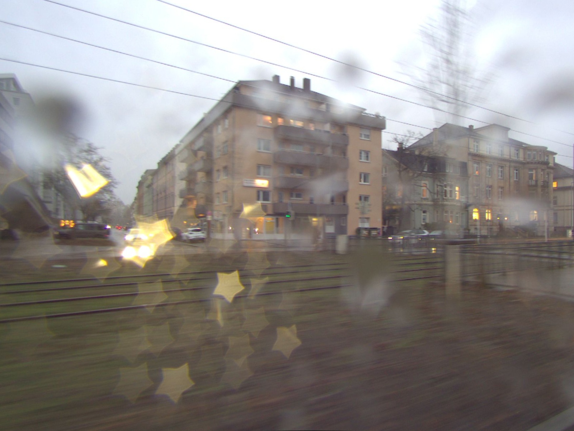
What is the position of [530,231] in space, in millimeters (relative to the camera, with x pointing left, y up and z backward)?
(-42619, -2728, -59060)

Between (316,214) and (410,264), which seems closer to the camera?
(410,264)

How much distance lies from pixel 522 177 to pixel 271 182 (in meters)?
52.1

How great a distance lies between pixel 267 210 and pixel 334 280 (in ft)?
100

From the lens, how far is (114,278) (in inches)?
415

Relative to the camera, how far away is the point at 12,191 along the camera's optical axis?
110 feet

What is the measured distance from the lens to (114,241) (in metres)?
34.3

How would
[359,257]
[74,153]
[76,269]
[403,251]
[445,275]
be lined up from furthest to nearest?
[74,153] > [403,251] > [359,257] > [76,269] > [445,275]

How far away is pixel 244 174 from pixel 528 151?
56.8 meters

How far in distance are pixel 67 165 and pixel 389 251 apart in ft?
94.0

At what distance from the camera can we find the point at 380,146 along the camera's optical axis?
4617 cm

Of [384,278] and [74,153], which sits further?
[74,153]

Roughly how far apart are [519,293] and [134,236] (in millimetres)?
33386

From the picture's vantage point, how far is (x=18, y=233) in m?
40.1

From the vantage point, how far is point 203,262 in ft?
46.7

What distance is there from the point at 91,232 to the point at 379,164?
34182 mm

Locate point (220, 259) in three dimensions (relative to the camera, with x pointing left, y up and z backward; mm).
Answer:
(2808, -1783, -15225)

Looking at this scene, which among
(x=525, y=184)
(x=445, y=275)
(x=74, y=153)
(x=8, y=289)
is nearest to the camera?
(x=445, y=275)

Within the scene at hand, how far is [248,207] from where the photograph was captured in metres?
38.9

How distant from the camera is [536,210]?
63051 mm

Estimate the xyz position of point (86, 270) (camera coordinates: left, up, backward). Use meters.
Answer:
(6.44, -1.72, -11.86)

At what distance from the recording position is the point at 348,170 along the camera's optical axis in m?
43.7

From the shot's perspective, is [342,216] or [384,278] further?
[342,216]
